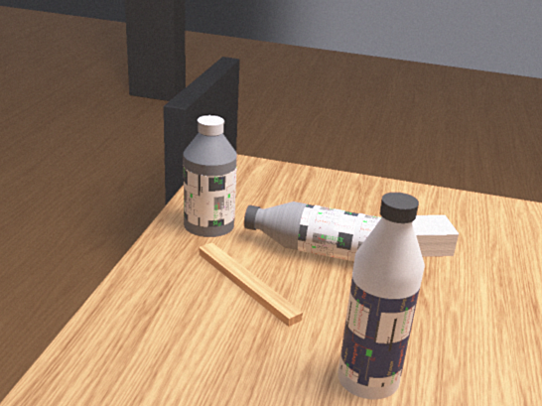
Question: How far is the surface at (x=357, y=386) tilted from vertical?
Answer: roughly 0°

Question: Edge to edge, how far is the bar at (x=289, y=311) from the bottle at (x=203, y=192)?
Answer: roughly 1.2 in

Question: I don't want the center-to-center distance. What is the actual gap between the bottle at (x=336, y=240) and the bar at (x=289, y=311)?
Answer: roughly 1.8 in

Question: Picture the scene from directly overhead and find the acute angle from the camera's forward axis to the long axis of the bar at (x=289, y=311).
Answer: roughly 40°

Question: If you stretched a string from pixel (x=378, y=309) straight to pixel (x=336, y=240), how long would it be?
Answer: roughly 9.0 in

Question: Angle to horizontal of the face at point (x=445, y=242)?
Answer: roughly 90°

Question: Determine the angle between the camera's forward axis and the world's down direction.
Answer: roughly 62°

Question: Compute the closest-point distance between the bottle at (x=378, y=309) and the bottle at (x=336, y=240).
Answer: roughly 5.9 in

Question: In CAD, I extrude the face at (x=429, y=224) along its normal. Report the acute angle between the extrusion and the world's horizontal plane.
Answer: roughly 90°

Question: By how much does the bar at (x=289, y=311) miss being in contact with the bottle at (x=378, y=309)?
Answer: roughly 2.9 in

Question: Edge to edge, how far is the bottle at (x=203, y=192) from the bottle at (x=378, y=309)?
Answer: roughly 10.3 in

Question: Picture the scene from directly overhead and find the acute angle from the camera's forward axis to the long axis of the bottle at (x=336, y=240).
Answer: roughly 76°

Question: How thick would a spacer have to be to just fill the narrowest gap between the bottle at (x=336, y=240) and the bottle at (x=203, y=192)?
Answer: roughly 0.8 in

